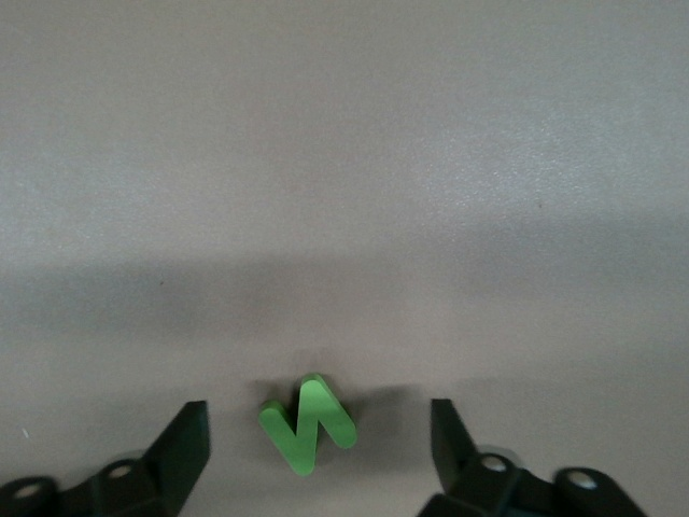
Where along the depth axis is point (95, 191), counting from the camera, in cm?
About 16.8 cm from the camera.
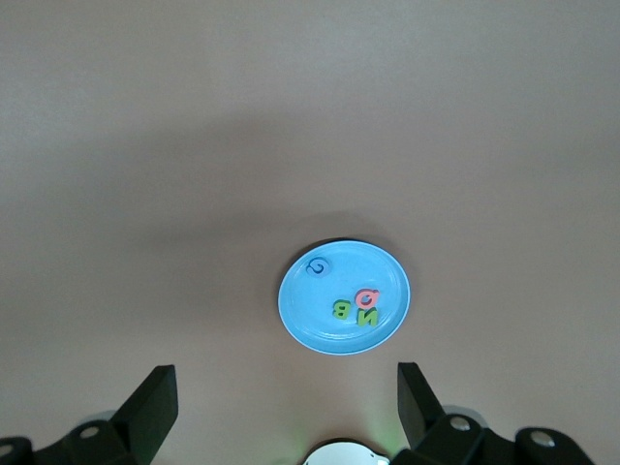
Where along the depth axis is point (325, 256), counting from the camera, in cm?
About 55.3 cm from the camera.
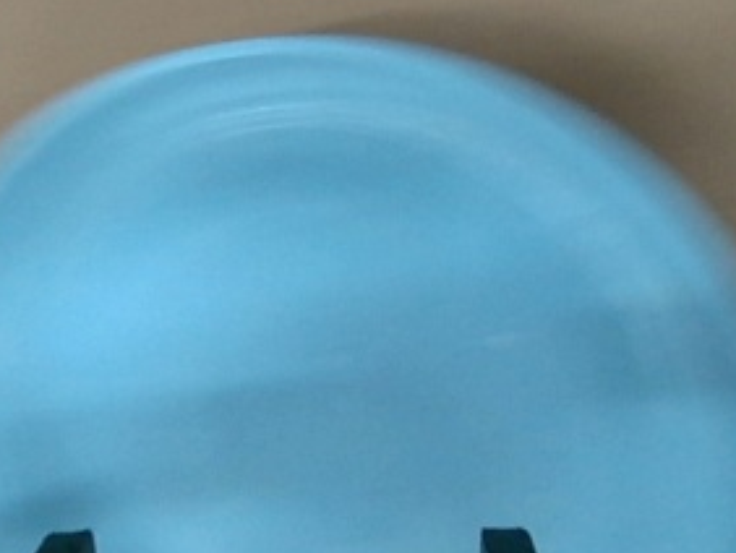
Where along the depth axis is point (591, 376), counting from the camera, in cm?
About 22.3 cm from the camera.
